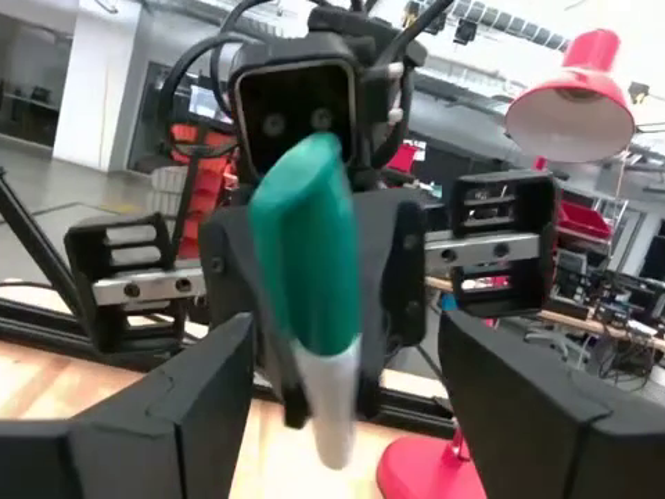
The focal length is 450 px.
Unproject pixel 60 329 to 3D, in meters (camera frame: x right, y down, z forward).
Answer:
(-0.345, 0.101, 0.539)

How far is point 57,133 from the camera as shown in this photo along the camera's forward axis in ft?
15.49

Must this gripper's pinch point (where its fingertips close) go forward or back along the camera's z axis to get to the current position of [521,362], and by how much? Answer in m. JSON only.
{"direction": "back", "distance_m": 0.031}

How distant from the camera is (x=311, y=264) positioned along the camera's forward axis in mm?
92

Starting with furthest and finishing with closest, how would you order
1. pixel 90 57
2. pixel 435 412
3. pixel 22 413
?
pixel 90 57, pixel 435 412, pixel 22 413

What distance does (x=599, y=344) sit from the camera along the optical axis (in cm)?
268.8

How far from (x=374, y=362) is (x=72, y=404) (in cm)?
44.6

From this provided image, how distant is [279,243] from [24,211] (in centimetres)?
52.5

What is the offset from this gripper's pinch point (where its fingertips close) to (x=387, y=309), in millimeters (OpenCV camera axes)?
(16, 2, 49)

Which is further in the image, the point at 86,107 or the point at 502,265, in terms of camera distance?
the point at 86,107

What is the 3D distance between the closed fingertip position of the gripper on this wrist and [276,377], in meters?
0.02

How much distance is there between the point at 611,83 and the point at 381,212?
0.45 metres

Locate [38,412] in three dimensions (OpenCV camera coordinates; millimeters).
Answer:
(-290, 160, 416)

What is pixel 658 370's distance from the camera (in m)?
4.00

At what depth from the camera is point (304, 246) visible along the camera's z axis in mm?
91

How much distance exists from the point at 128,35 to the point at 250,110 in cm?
549.5

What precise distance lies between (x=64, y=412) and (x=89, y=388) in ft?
0.16

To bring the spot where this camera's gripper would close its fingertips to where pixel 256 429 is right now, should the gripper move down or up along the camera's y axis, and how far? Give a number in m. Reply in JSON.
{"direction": "down", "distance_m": 0.186}

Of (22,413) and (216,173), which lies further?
(216,173)

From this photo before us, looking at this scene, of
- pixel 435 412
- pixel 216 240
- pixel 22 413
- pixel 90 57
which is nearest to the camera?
pixel 216 240

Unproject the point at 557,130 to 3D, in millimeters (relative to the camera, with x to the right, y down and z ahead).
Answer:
(249, -132, 516)

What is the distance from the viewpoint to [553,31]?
392.9cm

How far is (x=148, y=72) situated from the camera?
477.5 cm

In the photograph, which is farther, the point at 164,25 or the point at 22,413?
the point at 164,25

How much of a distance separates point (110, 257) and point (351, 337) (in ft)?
0.40

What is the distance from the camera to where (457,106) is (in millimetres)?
4889

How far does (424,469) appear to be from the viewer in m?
0.49
